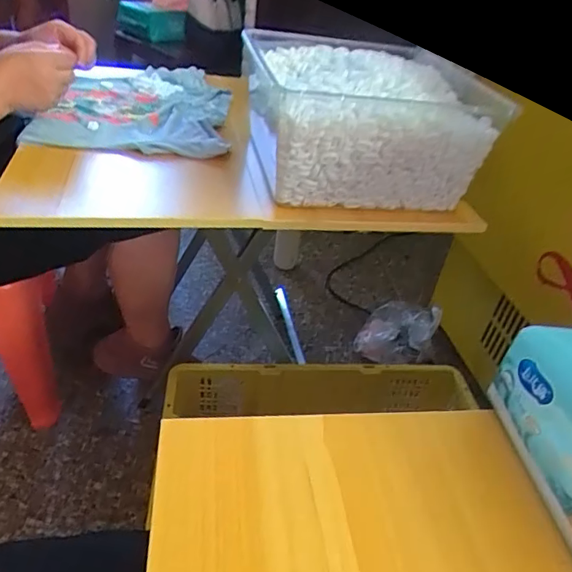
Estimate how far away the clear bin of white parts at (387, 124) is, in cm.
67.0
